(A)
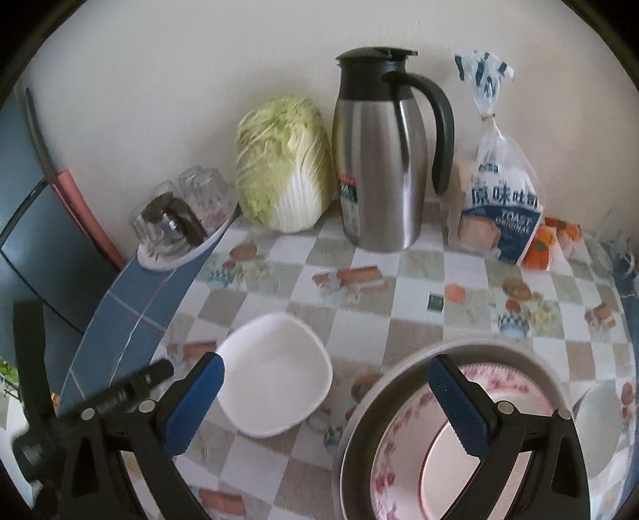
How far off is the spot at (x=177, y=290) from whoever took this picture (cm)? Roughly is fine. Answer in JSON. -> {"estimate_cm": 37}
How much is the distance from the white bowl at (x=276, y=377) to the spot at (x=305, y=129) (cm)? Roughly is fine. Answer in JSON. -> {"estimate_cm": 30}
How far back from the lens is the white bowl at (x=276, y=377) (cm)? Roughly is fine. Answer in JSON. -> {"estimate_cm": 26}
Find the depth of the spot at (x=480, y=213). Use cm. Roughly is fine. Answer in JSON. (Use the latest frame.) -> {"estimate_cm": 26}
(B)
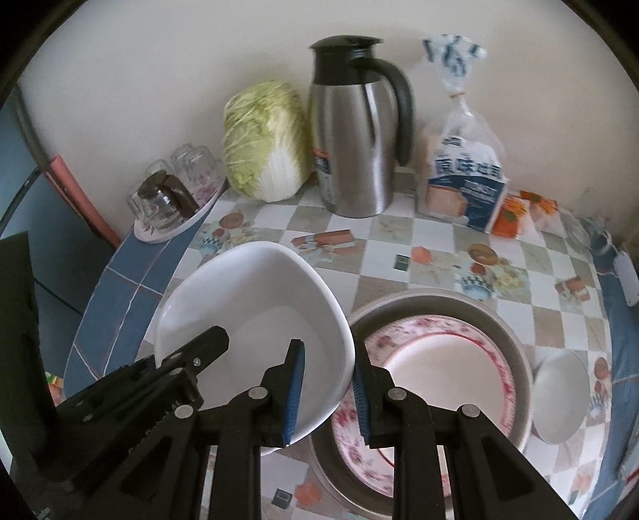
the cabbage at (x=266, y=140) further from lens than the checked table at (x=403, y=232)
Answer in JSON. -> {"estimate": false}
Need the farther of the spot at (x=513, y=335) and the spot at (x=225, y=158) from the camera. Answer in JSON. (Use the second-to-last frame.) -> {"estimate": "spot at (x=225, y=158)"}
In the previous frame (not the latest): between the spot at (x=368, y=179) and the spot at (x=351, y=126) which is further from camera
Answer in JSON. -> {"estimate": "spot at (x=368, y=179)"}
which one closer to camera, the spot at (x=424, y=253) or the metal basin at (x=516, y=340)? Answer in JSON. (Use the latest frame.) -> {"estimate": "metal basin at (x=516, y=340)"}
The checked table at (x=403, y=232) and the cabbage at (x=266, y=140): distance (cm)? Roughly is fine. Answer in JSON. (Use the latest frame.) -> {"estimate_cm": 24}
